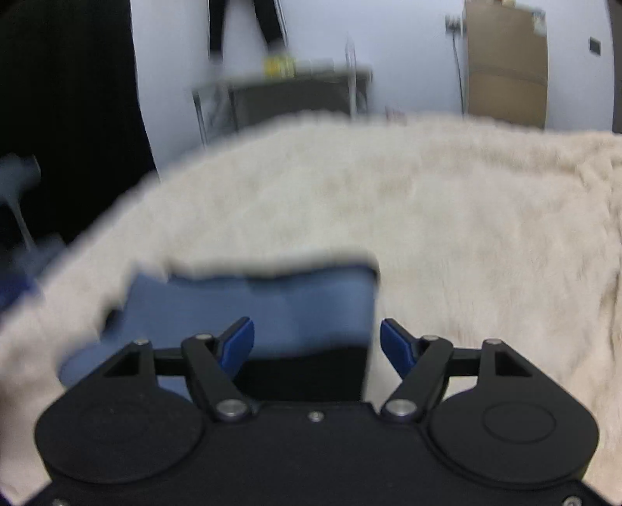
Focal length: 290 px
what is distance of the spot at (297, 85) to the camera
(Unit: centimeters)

around 116 cm

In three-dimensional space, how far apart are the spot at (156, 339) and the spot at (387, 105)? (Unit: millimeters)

around 1616 mm

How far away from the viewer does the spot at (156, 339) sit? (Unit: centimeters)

around 20 cm

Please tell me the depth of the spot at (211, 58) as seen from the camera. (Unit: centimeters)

around 148 cm

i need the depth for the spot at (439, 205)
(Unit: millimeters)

around 358 mm

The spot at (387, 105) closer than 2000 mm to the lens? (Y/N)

Y

